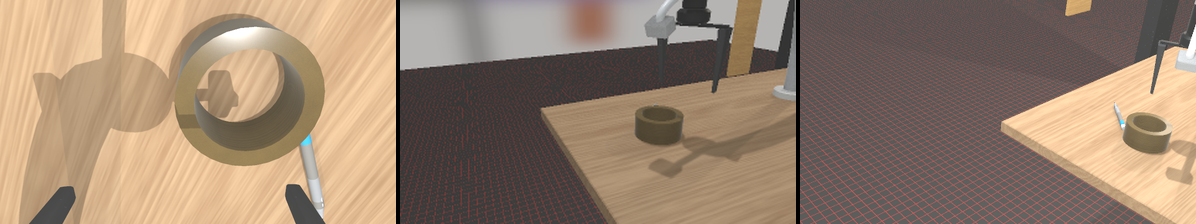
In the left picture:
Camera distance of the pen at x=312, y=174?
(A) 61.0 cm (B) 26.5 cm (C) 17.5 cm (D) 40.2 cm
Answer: B
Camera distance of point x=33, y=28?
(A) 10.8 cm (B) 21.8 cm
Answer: B
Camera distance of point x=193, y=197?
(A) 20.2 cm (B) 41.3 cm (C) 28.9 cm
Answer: C
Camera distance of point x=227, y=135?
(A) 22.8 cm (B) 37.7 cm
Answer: A
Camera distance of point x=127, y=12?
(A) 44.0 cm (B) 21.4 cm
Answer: B
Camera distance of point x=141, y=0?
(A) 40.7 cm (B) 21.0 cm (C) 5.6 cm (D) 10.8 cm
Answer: B
